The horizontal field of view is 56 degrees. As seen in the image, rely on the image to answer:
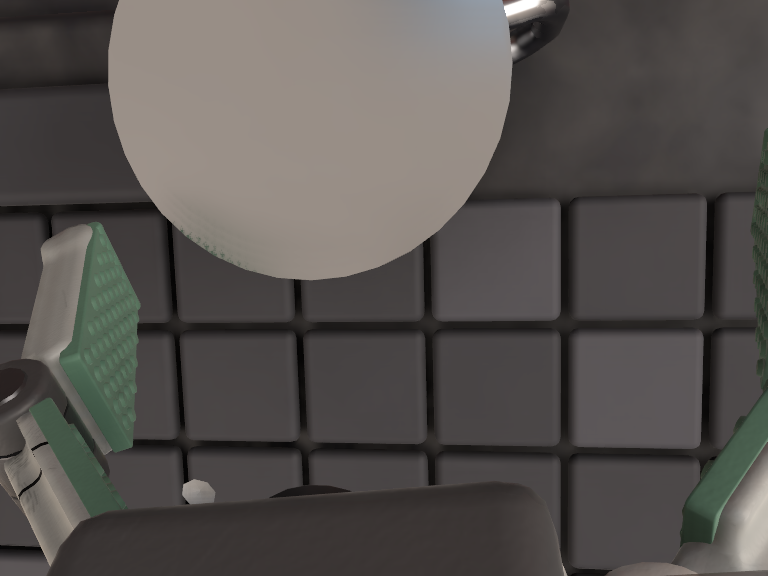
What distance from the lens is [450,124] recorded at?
167mm

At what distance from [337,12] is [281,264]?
6.1cm

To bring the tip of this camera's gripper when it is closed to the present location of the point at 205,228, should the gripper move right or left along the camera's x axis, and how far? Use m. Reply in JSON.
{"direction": "left", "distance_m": 0.052}

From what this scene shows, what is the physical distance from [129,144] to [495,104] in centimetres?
9.0

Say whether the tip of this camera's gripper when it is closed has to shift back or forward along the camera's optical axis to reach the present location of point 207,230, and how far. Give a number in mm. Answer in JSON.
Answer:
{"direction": "forward", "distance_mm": 20}

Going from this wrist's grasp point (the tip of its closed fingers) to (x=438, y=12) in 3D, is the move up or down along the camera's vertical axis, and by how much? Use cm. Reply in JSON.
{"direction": "up", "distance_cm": 4.9}

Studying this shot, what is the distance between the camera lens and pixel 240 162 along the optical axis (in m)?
0.174

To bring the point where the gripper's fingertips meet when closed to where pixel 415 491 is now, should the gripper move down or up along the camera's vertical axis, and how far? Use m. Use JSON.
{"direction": "down", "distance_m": 0.026}

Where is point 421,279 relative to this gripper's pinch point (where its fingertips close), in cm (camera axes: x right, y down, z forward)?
(0.7, 1.1, 12.7)

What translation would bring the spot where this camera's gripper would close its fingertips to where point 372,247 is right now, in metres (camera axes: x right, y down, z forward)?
(-0.010, 0.004, 0.015)

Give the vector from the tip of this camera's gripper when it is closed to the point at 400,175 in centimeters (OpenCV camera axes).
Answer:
(-0.4, -1.2, 1.2)

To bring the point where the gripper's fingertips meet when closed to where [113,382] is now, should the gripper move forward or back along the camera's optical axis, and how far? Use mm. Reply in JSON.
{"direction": "back", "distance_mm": 24}

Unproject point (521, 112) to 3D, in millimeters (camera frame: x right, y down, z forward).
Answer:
(53, -68, 278)

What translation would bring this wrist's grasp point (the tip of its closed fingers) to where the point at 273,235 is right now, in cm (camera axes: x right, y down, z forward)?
(-3.5, 0.1, 1.8)

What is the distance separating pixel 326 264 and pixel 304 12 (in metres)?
0.059

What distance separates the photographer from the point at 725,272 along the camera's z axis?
0.267 m

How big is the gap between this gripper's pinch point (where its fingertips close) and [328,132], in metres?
0.034

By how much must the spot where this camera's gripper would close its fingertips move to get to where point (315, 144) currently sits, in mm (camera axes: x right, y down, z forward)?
(-24, -20, 14)

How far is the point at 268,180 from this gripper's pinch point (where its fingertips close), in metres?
0.041

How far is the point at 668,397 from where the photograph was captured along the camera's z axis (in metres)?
0.276
